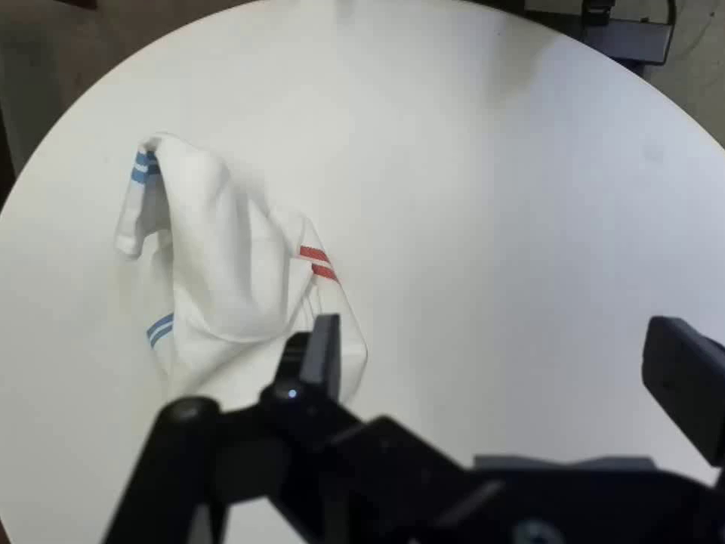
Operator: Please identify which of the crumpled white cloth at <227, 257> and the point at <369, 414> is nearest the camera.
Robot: the crumpled white cloth at <227, 257>
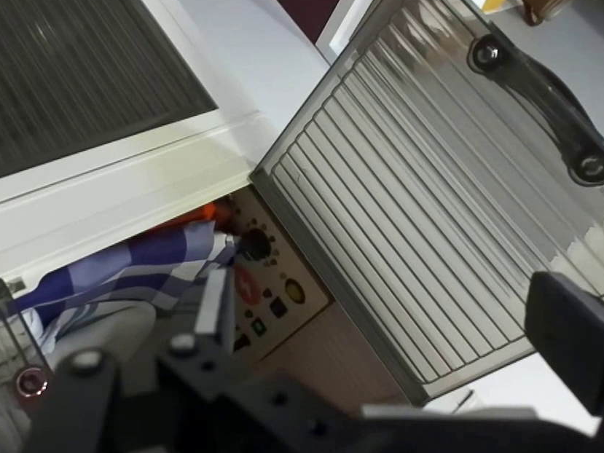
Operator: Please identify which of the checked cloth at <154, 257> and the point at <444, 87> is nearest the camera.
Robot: the point at <444, 87>
